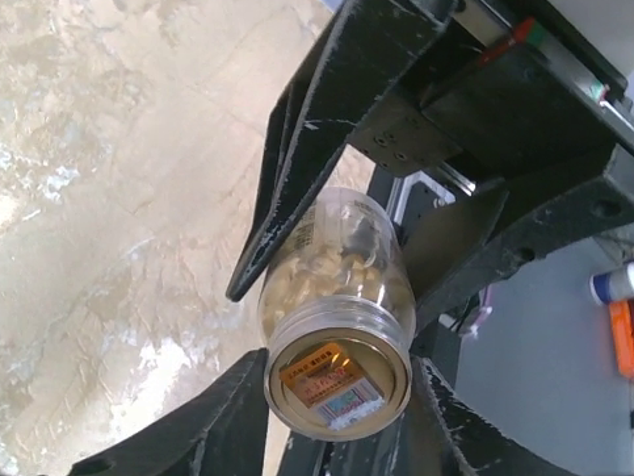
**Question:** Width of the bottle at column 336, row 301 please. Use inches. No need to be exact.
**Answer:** around 2 in

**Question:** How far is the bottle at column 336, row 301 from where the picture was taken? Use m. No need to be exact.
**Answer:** around 0.14 m

